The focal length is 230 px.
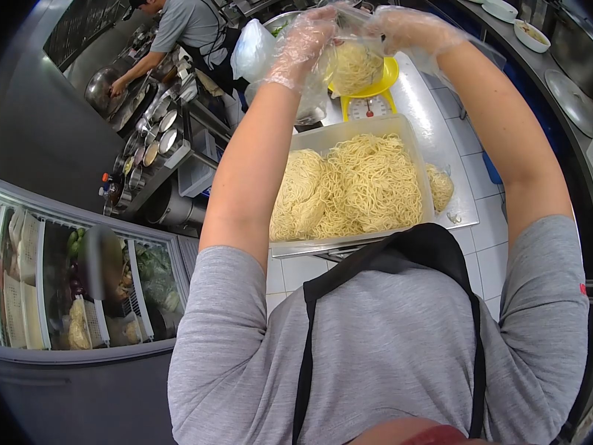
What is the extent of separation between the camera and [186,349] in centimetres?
14.5

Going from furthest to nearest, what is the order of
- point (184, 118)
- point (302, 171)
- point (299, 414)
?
1. point (184, 118)
2. point (302, 171)
3. point (299, 414)

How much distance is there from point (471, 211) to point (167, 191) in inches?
55.11

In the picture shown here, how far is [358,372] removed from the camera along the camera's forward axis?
0.486ft

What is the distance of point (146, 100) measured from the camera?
3.562 feet

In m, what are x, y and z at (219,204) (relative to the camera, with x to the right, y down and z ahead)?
(-0.077, -0.018, 0.219)

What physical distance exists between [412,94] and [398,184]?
32.7 cm

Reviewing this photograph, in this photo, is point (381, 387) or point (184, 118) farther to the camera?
point (184, 118)

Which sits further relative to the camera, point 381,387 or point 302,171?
point 302,171

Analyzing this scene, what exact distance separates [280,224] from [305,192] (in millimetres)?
82

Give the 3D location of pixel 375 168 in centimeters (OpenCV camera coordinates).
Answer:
(14.7, -10.2, 39.9)

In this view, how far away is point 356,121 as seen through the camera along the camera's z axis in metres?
0.463

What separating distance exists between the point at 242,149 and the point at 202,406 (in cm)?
23.2

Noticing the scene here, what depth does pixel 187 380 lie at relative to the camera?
126mm

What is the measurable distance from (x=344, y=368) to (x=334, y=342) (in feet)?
0.080

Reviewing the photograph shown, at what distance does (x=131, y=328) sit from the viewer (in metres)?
0.778

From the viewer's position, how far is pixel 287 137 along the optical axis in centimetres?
24.9

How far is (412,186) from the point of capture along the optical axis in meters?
0.397

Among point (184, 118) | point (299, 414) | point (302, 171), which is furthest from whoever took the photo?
point (184, 118)

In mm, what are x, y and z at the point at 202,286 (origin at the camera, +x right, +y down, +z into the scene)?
(-83, 56, 182)

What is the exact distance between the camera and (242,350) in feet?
0.517

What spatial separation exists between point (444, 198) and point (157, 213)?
1424 millimetres
